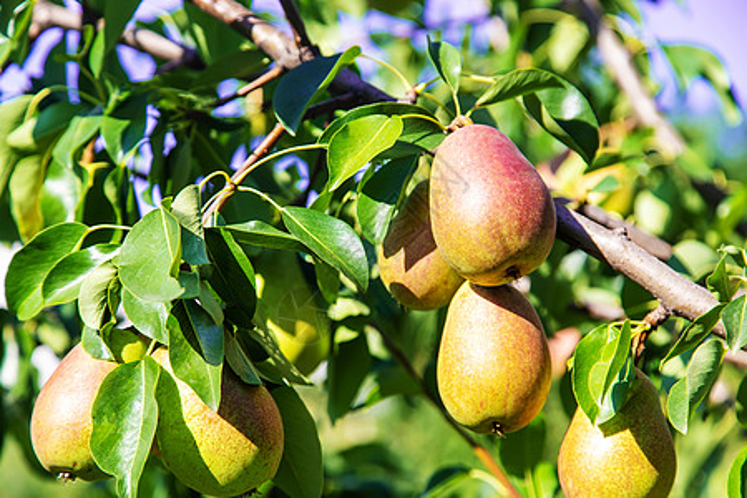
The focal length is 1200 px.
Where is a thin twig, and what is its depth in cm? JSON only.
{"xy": [251, 85], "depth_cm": 75.0}
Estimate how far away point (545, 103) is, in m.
0.722
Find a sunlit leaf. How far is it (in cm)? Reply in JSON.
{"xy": [195, 356], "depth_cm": 59.5}
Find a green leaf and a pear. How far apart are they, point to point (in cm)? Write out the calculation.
Green leaf: pixel (410, 126), depth ~ 66.9 cm
Pear: pixel (488, 208), depth ~ 62.2 cm
Difference across the image ~ 6.1 cm
Depth difference = 66.9 - 62.2 = 4.7 cm
Total distance = sqrt(difference across the image**2 + depth difference**2) = sqrt(6.1**2 + 4.7**2) = 7.7 cm
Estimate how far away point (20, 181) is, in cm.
82.2
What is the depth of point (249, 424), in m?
0.611
